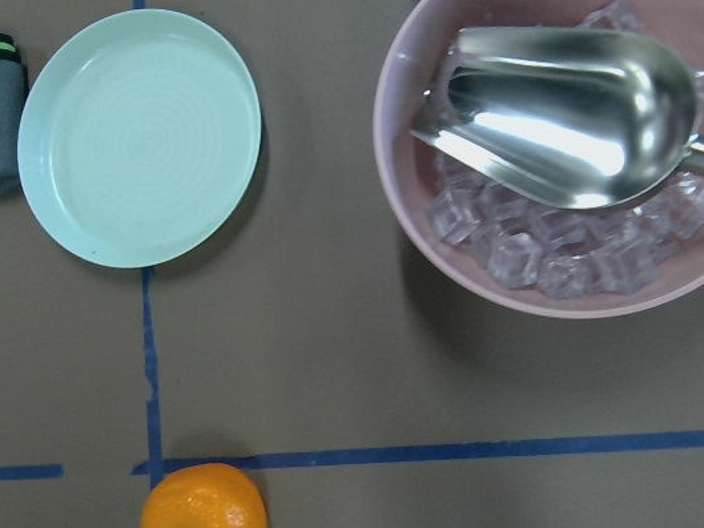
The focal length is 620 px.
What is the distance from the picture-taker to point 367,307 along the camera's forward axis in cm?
40.8

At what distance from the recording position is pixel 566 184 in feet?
0.987

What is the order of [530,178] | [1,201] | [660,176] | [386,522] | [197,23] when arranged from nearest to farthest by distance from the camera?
[660,176], [530,178], [386,522], [197,23], [1,201]

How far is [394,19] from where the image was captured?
42.6 centimetres

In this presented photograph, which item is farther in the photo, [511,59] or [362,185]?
[362,185]

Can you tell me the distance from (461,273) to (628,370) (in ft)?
0.451

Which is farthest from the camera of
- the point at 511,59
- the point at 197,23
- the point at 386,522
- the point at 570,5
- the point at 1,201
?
the point at 1,201

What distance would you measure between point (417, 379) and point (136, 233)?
225 mm

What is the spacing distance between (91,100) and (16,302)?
6.31 inches

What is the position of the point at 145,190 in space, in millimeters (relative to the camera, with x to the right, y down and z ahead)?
(-148, -53, 451)

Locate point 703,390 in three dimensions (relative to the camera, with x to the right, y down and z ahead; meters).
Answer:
(0.209, 0.075, 0.355)

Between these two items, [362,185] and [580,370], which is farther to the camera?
[362,185]

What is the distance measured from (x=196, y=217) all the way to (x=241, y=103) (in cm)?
8.7

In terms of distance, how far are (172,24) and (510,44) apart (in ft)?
0.830

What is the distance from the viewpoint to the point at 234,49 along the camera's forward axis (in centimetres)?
43.4

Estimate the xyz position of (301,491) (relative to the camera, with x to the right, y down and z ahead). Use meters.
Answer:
(-0.033, 0.150, 0.403)

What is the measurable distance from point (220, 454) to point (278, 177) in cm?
19.4

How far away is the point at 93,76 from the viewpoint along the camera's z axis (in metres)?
0.469

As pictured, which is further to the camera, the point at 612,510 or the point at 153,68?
the point at 153,68

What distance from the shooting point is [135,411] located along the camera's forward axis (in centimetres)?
43.7

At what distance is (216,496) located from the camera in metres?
0.371

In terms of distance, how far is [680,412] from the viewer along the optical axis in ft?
1.170

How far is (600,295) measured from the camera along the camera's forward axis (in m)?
0.318
